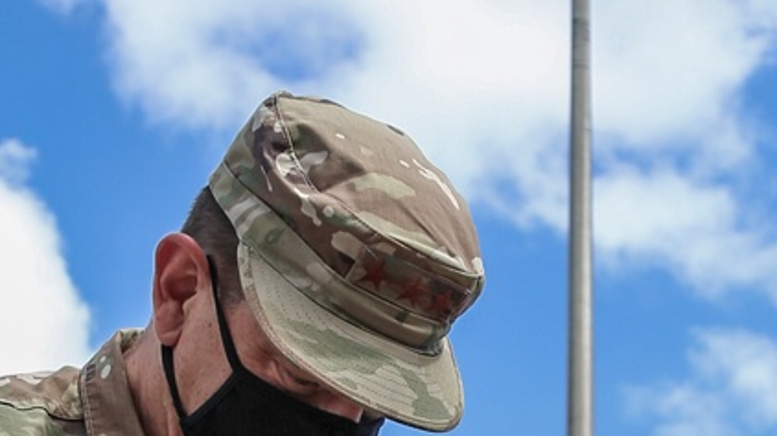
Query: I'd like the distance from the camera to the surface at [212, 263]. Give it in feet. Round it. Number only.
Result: 7
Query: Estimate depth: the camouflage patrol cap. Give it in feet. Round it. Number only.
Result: 6
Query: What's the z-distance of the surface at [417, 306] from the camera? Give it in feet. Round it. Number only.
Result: 6
